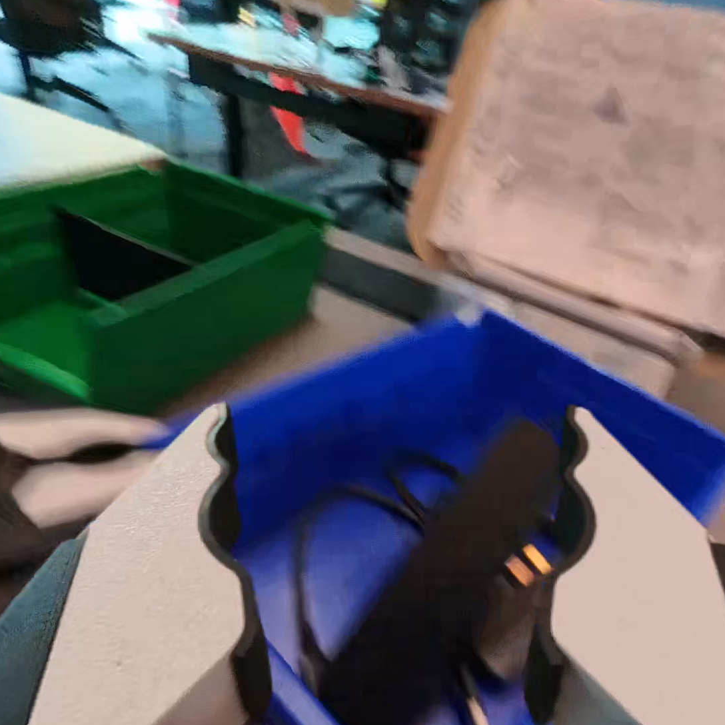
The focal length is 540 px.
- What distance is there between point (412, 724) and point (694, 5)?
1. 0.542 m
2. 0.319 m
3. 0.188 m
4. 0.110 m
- 1. 0.542 m
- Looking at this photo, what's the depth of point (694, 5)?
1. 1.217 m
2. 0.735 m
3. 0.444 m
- 3. 0.444 m
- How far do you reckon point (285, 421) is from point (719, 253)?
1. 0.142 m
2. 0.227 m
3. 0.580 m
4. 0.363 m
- 4. 0.363 m
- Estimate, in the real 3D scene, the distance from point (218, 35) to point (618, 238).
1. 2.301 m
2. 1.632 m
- 1. 2.301 m
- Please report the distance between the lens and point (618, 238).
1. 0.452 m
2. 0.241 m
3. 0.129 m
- 1. 0.452 m
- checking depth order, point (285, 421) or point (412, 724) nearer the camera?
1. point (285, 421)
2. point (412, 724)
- 2. point (412, 724)
